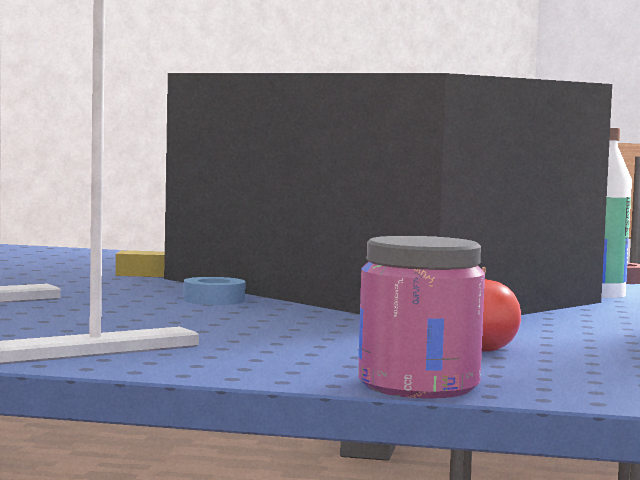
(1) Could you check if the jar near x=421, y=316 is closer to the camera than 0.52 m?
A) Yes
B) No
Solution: B
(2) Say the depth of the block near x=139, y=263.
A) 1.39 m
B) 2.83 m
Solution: A
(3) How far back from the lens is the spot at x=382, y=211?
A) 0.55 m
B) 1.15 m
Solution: B
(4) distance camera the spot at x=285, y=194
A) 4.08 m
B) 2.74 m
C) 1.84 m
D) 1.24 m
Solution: D
